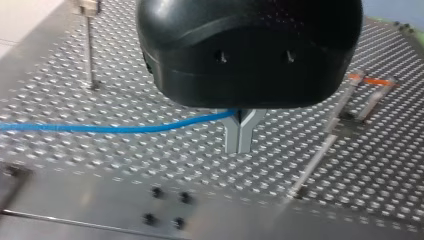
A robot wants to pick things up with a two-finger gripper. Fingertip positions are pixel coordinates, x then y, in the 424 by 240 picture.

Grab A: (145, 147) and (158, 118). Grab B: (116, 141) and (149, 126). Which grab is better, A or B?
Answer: A

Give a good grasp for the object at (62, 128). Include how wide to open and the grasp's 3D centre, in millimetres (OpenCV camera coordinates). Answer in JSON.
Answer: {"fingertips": [[126, 146], [139, 121]], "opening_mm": 44, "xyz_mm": [-99, 5, 367]}

